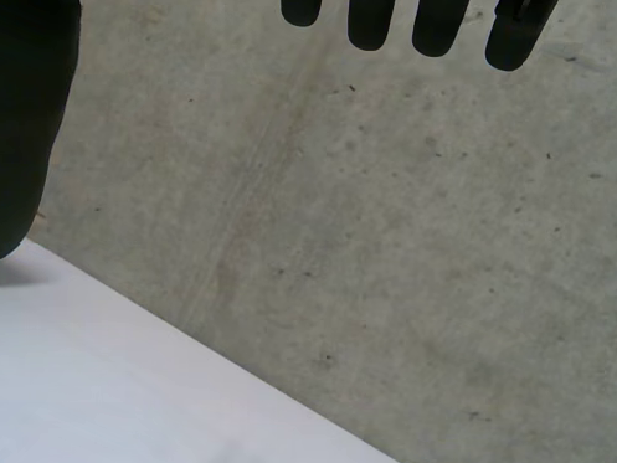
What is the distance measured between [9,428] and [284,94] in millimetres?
511

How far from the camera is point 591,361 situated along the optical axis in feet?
2.038

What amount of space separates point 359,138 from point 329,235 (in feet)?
0.455

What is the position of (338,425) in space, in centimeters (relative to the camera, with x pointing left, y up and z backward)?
(-4.1, -26.9, -68.8)

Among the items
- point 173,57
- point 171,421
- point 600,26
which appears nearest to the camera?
point 171,421

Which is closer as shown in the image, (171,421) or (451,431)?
(171,421)

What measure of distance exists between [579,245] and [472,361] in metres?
0.197

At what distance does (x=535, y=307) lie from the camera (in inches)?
24.89

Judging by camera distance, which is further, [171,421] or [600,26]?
[600,26]

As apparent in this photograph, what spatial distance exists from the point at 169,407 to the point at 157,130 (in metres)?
0.409

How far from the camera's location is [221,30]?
2.309ft

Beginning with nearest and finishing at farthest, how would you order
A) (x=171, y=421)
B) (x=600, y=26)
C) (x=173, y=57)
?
(x=171, y=421) → (x=600, y=26) → (x=173, y=57)

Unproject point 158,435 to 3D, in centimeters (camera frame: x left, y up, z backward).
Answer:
(14.7, -19.9, -47.3)

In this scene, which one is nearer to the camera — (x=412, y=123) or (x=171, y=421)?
(x=171, y=421)

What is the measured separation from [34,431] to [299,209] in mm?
415

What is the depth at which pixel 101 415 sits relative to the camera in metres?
0.456

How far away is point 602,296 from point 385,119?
1.136ft

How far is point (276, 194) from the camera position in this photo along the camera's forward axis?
696mm

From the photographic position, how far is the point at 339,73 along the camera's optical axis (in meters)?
0.672

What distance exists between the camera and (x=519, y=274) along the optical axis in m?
0.635

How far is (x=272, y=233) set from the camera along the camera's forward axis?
2.295 feet

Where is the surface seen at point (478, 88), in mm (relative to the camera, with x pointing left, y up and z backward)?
(-219, 184, -637)

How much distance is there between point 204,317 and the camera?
725 mm
